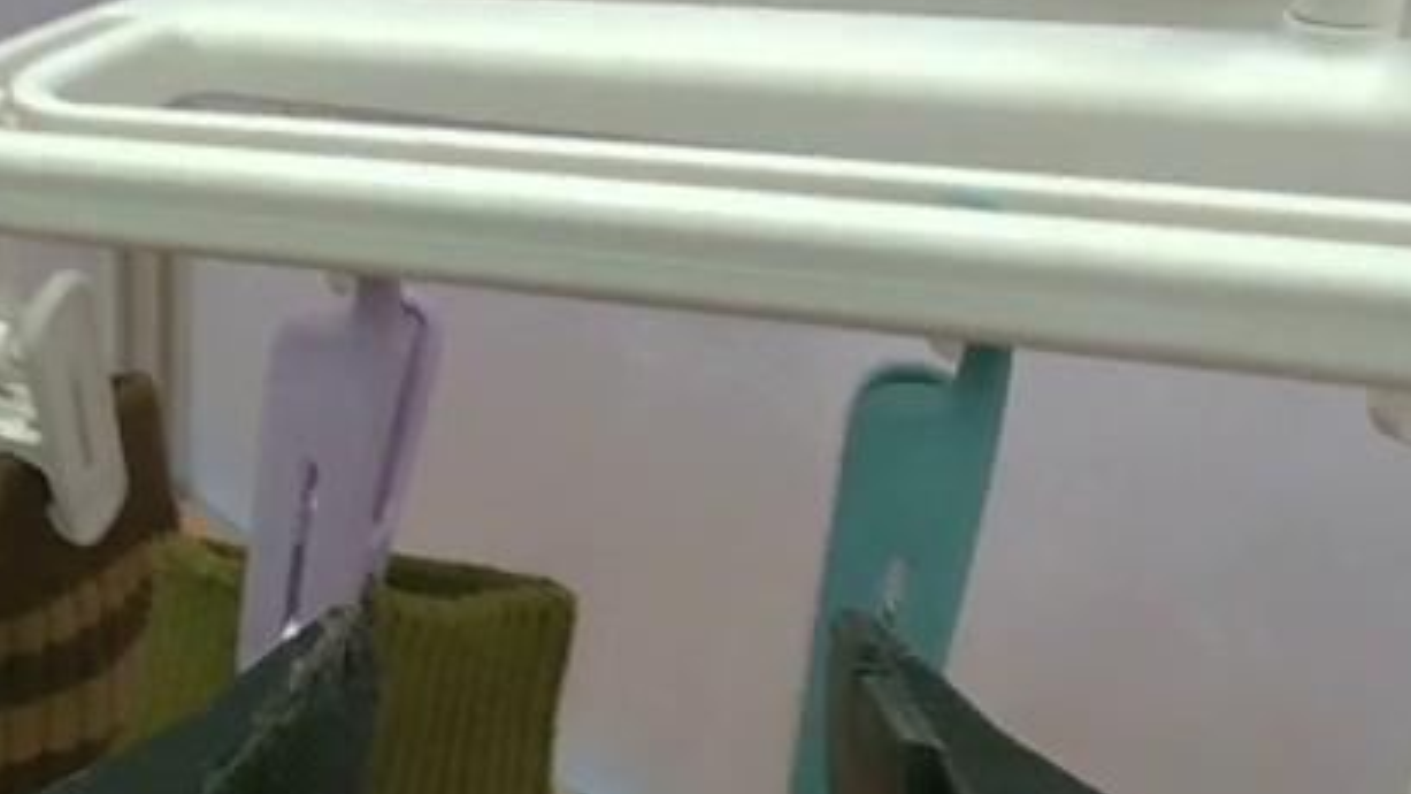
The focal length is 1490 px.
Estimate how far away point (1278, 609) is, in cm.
47.2
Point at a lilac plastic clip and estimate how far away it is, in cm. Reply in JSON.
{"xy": [357, 360], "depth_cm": 18.3}
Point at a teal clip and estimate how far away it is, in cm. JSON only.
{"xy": [936, 540], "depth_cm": 17.2}
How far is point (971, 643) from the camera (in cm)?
55.1
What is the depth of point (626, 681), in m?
0.673
